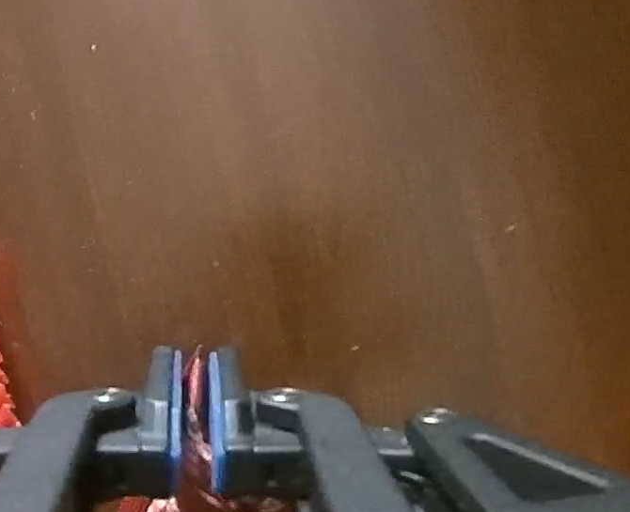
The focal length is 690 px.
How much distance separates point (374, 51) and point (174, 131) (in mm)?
64

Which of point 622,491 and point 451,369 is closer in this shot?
point 622,491

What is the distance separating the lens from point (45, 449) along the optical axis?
0.08 m

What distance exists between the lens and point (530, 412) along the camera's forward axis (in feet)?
0.67

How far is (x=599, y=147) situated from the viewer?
204 mm

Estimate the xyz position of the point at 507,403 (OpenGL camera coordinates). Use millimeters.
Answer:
(59, -45, -205)

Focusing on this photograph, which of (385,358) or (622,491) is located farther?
(385,358)

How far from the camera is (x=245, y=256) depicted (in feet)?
0.66

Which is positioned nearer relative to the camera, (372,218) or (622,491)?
(622,491)

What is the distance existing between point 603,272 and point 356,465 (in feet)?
0.50

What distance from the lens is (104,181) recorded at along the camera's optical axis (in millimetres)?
197

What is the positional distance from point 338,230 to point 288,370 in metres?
0.04

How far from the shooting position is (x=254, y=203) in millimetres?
200

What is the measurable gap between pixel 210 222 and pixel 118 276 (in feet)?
0.10

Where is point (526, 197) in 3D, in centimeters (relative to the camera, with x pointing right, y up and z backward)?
(6.4, 1.6, -20.3)

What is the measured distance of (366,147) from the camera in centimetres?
20.1

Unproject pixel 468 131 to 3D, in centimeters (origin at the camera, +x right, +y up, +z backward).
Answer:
(4.6, 3.6, -20.2)

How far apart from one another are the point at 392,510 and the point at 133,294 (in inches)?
5.63

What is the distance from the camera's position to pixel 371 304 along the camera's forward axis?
7.97 inches

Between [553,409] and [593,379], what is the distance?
1.6 centimetres

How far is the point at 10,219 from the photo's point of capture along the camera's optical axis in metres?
0.20
